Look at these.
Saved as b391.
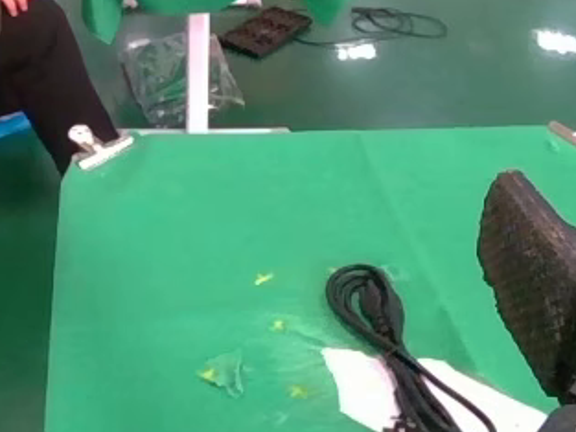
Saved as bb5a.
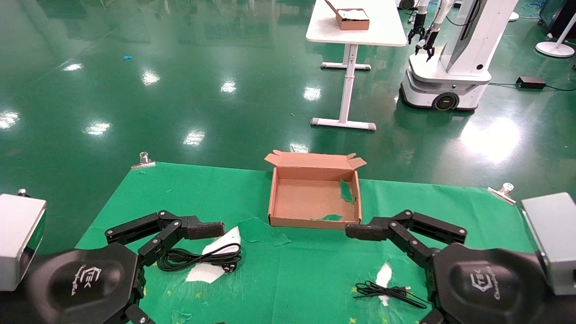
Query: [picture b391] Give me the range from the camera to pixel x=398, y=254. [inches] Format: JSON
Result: {"value_in": 30.4}
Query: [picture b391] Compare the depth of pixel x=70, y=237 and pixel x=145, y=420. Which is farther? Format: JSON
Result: {"value": "pixel x=70, y=237"}
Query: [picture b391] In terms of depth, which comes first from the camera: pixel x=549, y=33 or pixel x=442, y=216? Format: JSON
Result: {"value": "pixel x=442, y=216"}
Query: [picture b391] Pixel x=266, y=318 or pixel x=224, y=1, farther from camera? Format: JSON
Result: {"value": "pixel x=224, y=1"}
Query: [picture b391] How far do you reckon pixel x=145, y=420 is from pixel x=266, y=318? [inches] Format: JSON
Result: {"value_in": 5.6}
